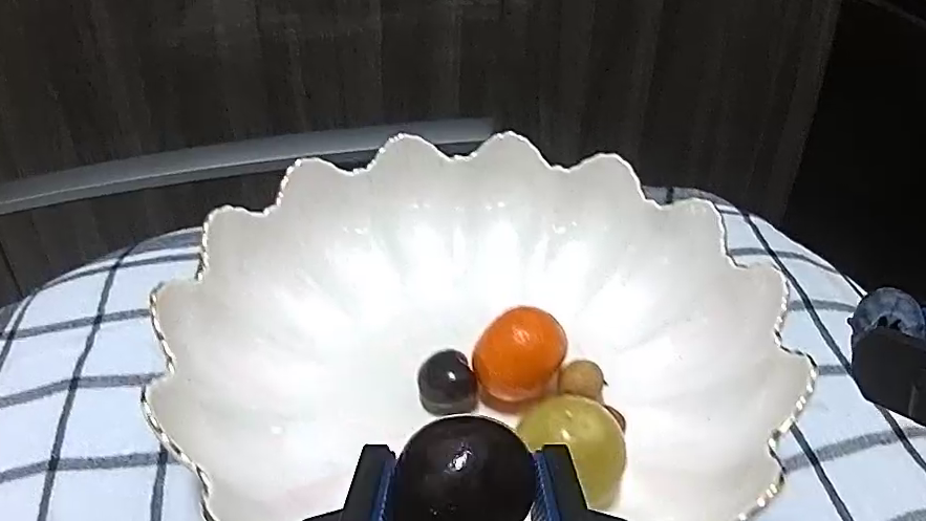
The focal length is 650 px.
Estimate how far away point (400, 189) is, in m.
0.364
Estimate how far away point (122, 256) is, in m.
0.388
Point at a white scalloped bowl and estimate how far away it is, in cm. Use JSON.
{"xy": [299, 337], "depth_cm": 31.8}
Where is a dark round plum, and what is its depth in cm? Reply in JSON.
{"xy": [461, 474], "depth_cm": 10.8}
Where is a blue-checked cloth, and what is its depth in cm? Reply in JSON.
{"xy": [42, 502], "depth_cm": 24.1}
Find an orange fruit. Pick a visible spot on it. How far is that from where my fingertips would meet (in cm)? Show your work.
Where the fingertips would meet: pixel (462, 469), depth ≈ 13.1 cm
Orange fruit: pixel (520, 350), depth ≈ 27.5 cm
Ahead = object depth − fingertip depth = 27.5 − 13.1 = 14.4 cm
Right of the fingertips ≈ 2.5 cm
Down from the fingertips ≈ -1.4 cm
Straight-line distance = √(ahead² + right² + down²) = √(14.4² + 2.5² + (-1.4)²) = 14.7 cm
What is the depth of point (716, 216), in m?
0.314
